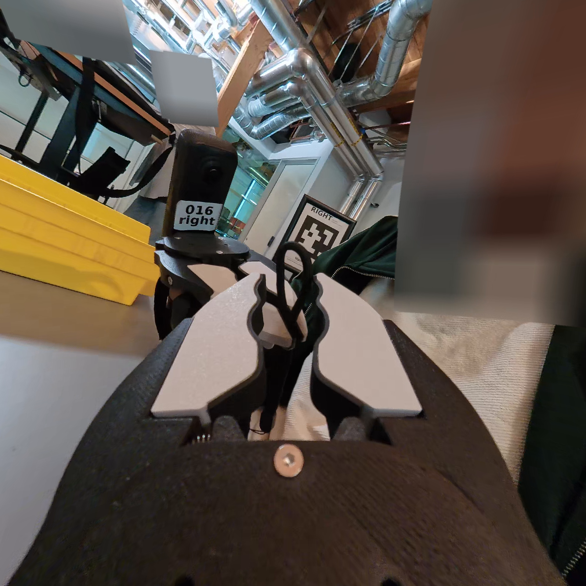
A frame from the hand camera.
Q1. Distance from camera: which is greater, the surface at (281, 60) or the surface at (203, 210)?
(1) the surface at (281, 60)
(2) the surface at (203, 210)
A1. (1)

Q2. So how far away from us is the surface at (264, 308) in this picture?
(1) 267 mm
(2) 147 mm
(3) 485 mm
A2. (2)

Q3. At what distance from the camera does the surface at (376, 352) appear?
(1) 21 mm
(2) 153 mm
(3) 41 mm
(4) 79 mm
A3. (4)

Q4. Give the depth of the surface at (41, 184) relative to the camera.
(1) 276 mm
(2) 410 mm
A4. (2)

